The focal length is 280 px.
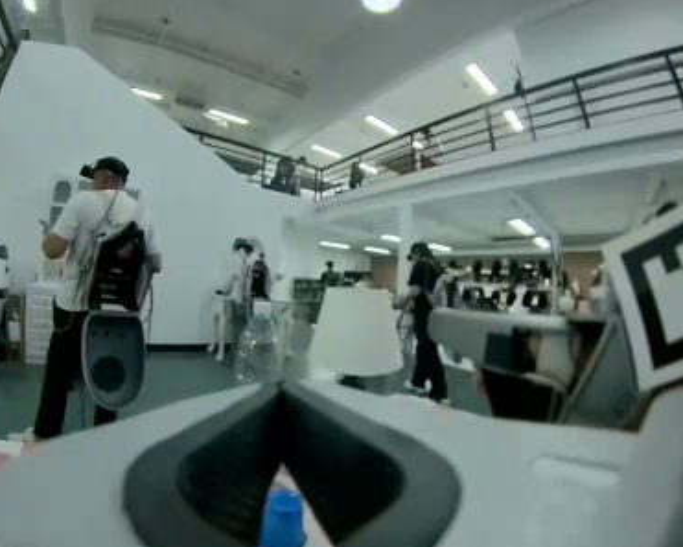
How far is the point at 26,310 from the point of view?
1.325 m

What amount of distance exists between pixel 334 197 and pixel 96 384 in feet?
15.175

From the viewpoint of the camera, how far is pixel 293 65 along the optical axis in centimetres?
469.1

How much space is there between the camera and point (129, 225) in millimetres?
915

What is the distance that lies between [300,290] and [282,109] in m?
4.403

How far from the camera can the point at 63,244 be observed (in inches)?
30.58

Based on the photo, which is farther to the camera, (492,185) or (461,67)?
(461,67)

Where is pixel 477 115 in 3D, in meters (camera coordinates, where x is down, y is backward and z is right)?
(-2.179, -3.593, 2.047)

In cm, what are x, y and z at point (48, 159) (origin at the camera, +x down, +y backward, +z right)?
(-106.5, -155.3, -269.7)

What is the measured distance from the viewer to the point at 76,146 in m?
1.730

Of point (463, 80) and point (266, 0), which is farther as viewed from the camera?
point (463, 80)

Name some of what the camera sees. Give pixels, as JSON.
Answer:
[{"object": "blue cup", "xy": [284, 522]}]

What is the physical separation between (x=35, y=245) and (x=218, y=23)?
4.624 m

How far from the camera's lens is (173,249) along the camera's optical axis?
256.3cm

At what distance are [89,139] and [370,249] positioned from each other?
640.3cm

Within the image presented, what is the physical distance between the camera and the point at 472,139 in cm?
378.6

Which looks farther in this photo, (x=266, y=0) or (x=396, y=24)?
(x=396, y=24)

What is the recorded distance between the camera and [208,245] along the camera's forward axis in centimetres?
287.0
